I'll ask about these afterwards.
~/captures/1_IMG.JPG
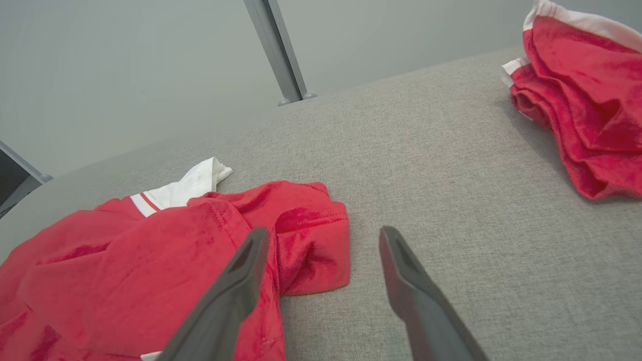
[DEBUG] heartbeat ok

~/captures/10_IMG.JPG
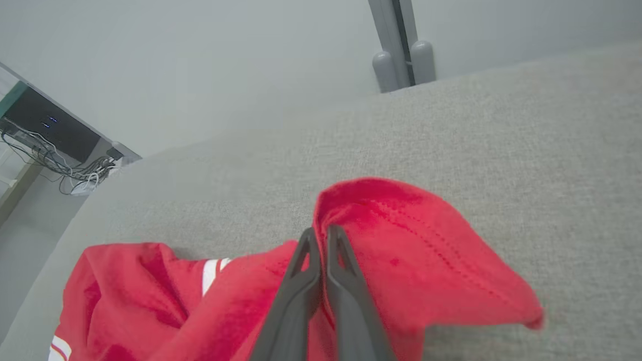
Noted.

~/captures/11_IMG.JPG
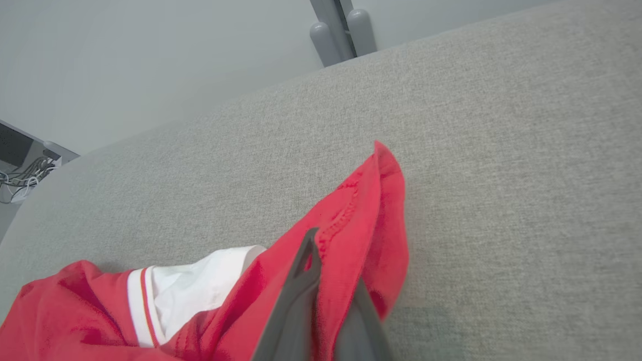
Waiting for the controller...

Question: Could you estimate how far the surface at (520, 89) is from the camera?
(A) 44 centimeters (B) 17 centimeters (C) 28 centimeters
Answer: B

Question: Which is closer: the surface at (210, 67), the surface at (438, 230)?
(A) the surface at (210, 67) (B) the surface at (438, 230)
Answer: B

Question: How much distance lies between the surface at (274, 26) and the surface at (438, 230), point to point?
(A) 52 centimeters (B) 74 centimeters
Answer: A

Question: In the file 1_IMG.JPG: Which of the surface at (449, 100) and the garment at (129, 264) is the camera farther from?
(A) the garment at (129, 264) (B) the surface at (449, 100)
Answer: B

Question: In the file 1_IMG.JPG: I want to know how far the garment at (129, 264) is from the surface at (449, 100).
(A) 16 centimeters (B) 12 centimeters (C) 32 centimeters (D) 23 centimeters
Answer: C

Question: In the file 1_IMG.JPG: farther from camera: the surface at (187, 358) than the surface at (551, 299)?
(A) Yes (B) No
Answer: B

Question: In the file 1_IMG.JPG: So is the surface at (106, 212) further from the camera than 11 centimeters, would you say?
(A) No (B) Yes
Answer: B

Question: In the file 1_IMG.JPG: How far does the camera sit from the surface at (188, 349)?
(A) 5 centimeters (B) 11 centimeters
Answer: A

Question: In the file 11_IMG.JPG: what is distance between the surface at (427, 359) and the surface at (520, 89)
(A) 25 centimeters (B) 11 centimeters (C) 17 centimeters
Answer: C

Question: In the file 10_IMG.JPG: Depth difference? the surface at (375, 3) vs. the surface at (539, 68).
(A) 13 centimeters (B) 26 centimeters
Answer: B

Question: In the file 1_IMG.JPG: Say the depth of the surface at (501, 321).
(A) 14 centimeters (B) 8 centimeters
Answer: A

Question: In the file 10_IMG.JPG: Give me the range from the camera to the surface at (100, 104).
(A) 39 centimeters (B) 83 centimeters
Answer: B

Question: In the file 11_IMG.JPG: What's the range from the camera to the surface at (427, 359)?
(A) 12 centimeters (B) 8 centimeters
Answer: A

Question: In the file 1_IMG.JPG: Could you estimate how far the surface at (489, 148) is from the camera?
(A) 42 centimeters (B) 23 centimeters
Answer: B

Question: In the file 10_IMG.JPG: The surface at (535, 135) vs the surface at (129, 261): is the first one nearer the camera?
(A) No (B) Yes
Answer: B

